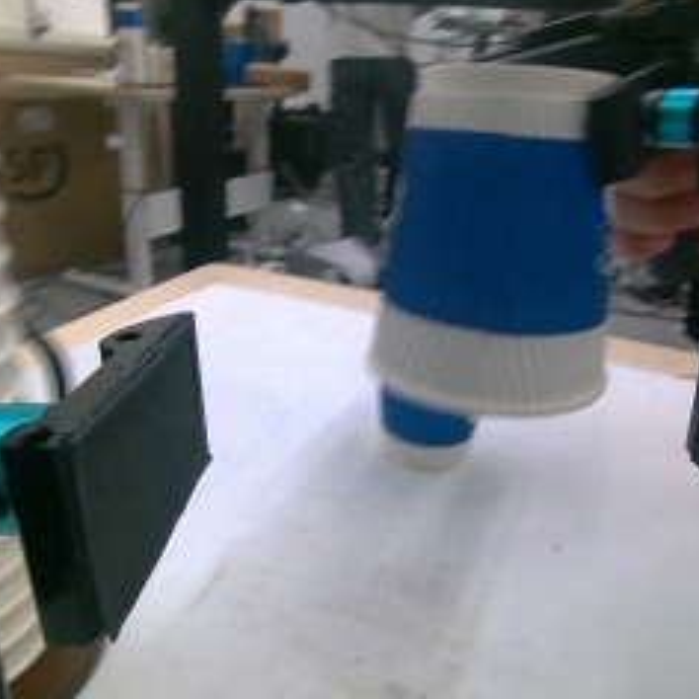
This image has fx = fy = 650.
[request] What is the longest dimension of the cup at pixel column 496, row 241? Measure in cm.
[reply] 10.0cm
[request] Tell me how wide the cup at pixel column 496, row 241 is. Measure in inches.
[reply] 2.6in
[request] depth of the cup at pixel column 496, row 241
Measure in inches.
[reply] 7.0in
